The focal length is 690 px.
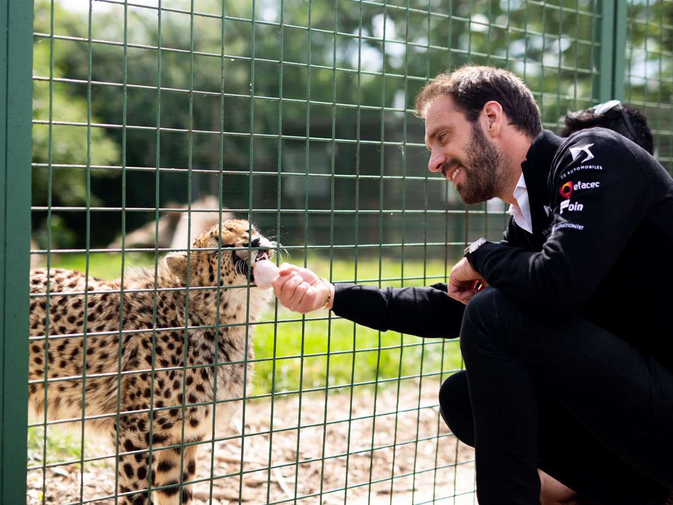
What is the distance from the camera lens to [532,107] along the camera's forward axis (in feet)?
7.48

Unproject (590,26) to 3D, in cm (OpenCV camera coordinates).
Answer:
(135, -120, 371)

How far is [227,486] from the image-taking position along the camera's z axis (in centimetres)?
366

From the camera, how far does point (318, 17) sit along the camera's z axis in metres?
18.5

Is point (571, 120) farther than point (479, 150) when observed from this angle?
Yes

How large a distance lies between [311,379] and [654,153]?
2.70m

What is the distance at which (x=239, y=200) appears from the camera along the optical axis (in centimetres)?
1362

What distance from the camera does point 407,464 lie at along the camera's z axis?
3879 mm

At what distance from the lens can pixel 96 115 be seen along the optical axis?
1408 centimetres

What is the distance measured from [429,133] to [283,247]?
639 mm

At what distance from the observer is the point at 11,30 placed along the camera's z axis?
2004 millimetres

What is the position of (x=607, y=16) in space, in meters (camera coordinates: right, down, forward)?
(1.35, -1.17, 3.47)

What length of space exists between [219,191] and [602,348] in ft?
3.97

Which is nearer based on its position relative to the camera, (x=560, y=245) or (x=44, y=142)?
(x=560, y=245)

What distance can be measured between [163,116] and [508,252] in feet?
45.3

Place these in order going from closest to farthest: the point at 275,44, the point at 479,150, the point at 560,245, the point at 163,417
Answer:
1. the point at 560,245
2. the point at 479,150
3. the point at 163,417
4. the point at 275,44

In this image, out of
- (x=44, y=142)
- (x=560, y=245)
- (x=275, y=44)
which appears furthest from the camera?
(x=275, y=44)

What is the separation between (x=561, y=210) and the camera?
5.99ft

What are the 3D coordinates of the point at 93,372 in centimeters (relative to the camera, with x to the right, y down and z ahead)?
(-106, 53, 302)

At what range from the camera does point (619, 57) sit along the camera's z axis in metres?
3.50

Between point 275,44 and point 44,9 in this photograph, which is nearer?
point 44,9

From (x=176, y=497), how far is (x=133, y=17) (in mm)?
17279

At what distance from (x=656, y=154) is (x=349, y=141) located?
7.54ft
